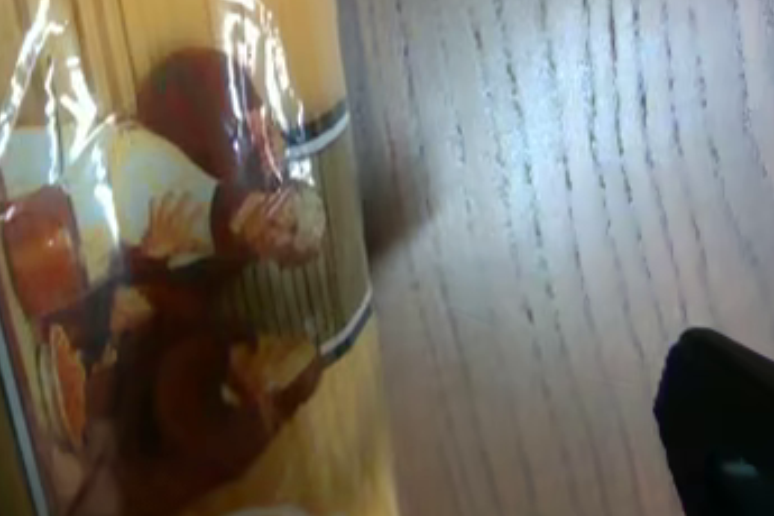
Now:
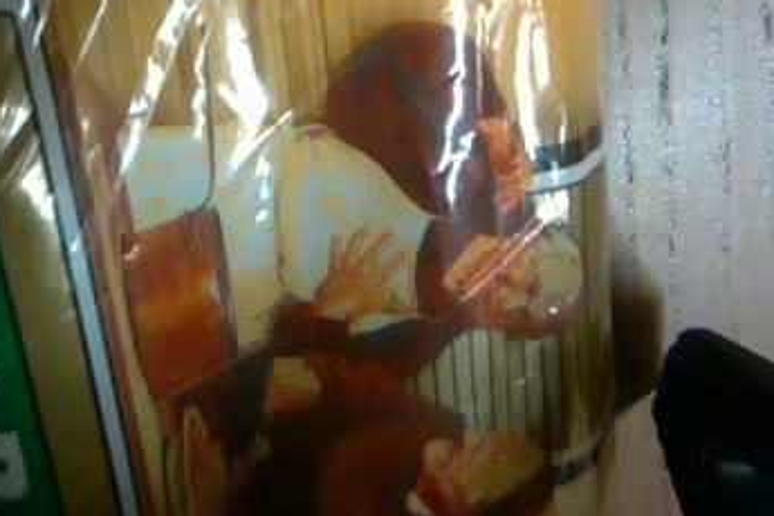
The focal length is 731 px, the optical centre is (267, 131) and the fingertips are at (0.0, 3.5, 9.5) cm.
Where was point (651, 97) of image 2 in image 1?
[401, 96]
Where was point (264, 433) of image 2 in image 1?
[112, 345]
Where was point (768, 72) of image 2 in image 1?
[481, 73]
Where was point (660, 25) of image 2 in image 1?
[402, 42]
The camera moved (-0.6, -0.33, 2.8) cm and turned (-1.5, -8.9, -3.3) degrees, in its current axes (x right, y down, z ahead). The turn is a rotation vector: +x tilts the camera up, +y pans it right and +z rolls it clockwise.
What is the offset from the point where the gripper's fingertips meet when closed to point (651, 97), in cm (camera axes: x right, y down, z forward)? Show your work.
Match in image 1: (401, 96)
Lens distortion: small
Without the rotation = (401, 96) rotated by (1.5, 8.9, 3.3) degrees = (526, 86)
Shift in x = 526 - 651 = -125 px
Pixels from centre = 526 - 267 = 259 px
Depth = (focal length * move right - pixels from centre * move ahead) / shift = (731 * (-0.6) - 259 * 2.8) / (-125) = (-438.6 - 725.2) / (-125) = -1163.8 / (-125) = 9.3 cm
Right of the camera = (x - centre x) * depth / focal length = (651 - 267) * 9.3 / 731 = 4.9 cm
Down from the camera = (y - centre y) * depth / focal length = (97 - 131) * 9.3 / 731 = -0.4 cm
From the fingertips = (right, down, depth) - fingertips = (4.9, -0.4, 9.3) - (0.0, 3.5, 9.5) = (4.9, -3.9, -0.2) cm
Between the fingers? no
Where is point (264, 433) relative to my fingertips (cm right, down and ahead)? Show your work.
Match in image 1: (112, 345)
Lens distortion: small
Without the rotation = (112, 345) rotated by (1.5, 8.9, 3.3) degrees = (217, 314)
Shift in y = 314 - 433 = -119 px
Pixels from centre = 314 - 131 = 183 px
Depth = (focal length * move down - pixels from centre * move ahead) / shift = (731 * (-0.33) - 183 * 2.8) / (-119) = (-241.23 - 512.4) / (-119) = -753.63 / (-119) = 6.3 cm
Right of the camera = (x - centre x) * depth / focal length = (264 - 267) * 6.3 / 731 = 0.0 cm
Down from the camera = (y - centre y) * depth / focal length = (433 - 131) * 6.3 / 731 = 2.6 cm
From the fingertips = (right, down, depth) - fingertips = (0.0, 2.6, 6.3) - (0.0, 3.5, 9.5) = (0.0, -0.9, -3.2) cm
Between the fingers? no
